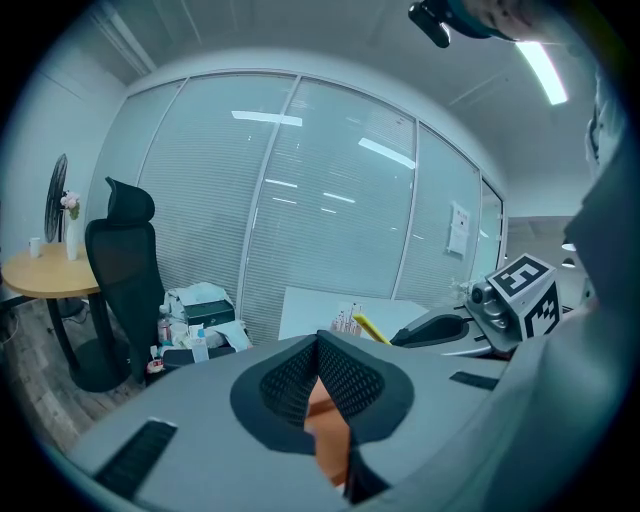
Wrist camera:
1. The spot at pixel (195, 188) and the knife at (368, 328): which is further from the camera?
the spot at pixel (195, 188)
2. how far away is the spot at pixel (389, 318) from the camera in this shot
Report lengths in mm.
717 millimeters
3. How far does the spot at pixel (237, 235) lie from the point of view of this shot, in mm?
869 millimeters
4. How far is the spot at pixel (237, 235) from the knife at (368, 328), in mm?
937 millimeters
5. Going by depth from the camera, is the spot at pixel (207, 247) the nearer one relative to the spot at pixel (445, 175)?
yes
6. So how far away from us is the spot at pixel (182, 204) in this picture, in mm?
777 millimeters
